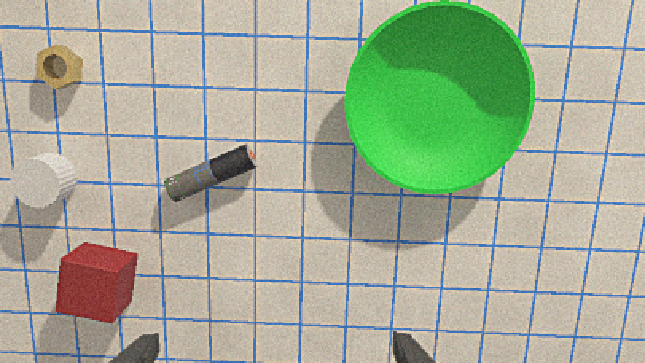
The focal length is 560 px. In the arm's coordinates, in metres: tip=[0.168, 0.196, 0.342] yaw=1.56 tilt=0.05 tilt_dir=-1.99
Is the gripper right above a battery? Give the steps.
Battery: pixel (211, 172)
Spot straight below the gripper: (314, 178)
Offset right in the picture ≈ -0.071 m
Offset up in the picture ≈ 0.006 m
Picture right, in the arm's axes = (cos(yaw), sin(yaw)) = (cos(1.56), sin(1.56)) = (0.011, 1.000)
Picture up, in the arm's axes = (-sin(yaw), cos(yaw)) = (-1.000, 0.011)
Move = offset right × picture right + offset up × picture up = -0.071 × (0.011, 1.000) + 0.006 × (-1.000, 0.011) = (-0.007, -0.071) m
Target = tip + move = (0.168, 0.196) + (-0.007, -0.071) = (0.161, 0.125) m
Length of the move = √((-0.007)² + (-0.071)²) = 0.071 m
Lined up (within 0.02 m)? 0.071 ≥ 0.02, so no
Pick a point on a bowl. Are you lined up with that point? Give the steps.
Bowl: pixel (440, 97)
Spot straight below the gripper: (314, 178)
Offset right in the picture ≈ 0.087 m
Offset up in the picture ≈ 0.059 m
Picture right, in the arm's axes = (cos(yaw), sin(yaw)) = (cos(1.56), sin(1.56)) = (0.011, 1.000)
Picture up, in the arm's axes = (-sin(yaw), cos(yaw)) = (-1.000, 0.011)
Move = offset right × picture right + offset up × picture up = 0.087 × (0.011, 1.000) + 0.059 × (-1.000, 0.011) = (-0.058, 0.088) m
Target = tip + move = (0.168, 0.196) + (-0.058, 0.088) = (0.110, 0.284) m
Length of the move = √((-0.058)² + 0.088²) = 0.105 m
Lined up (within 0.02 m)? 0.105 ≥ 0.02, so no
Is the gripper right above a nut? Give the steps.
Nut: pixel (48, 72)
Spot straight below the gripper: (314, 178)
Offset right in the picture ≈ -0.184 m
Offset up in the picture ≈ 0.073 m
Picture right, in the arm's axes = (cos(yaw), sin(yaw)) = (cos(1.56), sin(1.56)) = (0.011, 1.000)
Picture up, in the arm's axes = (-sin(yaw), cos(yaw)) = (-1.000, 0.011)
Move = offset right × picture right + offset up × picture up = -0.184 × (0.011, 1.000) + 0.073 × (-1.000, 0.011) = (-0.075, -0.183) m
Target = tip + move = (0.168, 0.196) + (-0.075, -0.183) = (0.093, 0.013) m
Length of the move = √((-0.075)² + (-0.183)²) = 0.198 m
Lined up (within 0.02 m)? 0.198 ≥ 0.02, so no
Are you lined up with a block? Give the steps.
Block: pixel (96, 282)
Spot straight below the gripper: (314, 178)
Offset right in the picture ≈ -0.150 m
Offset up in the picture ≈ -0.069 m
Picture right, in the arm's axes = (cos(yaw), sin(yaw)) = (cos(1.56), sin(1.56)) = (0.011, 1.000)
Picture up, in the arm's axes = (-sin(yaw), cos(yaw)) = (-1.000, 0.011)
Move = offset right × picture right + offset up × picture up = -0.150 × (0.011, 1.000) + (-0.069) × (-1.000, 0.011) = (0.067, -0.151) m
Target = tip + move = (0.168, 0.196) + (0.067, -0.151) = (0.235, 0.045) m
Length of the move = √(0.067² + (-0.151)²) = 0.165 m
Lined up (within 0.02 m)? 0.165 ≥ 0.02, so no
